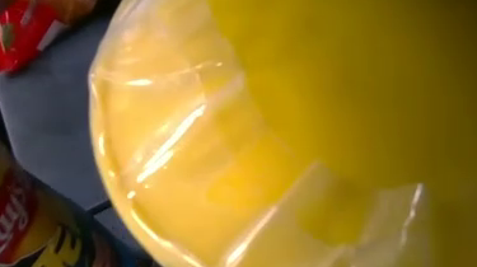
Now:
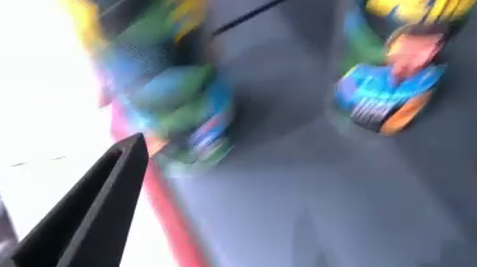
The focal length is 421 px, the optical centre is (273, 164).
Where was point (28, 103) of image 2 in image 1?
out of view
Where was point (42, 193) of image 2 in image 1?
out of view
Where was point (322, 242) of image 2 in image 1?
out of view
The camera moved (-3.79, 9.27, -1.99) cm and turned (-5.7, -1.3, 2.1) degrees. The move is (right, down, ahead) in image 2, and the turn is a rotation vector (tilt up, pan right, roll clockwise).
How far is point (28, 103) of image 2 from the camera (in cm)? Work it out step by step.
Same point in image 1: out of view, so can't triangulate
Depth by eye ≈ 49.2 cm
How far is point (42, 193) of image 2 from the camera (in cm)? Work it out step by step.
Same point in image 1: out of view, so can't triangulate
Depth by eye ≈ 45.2 cm
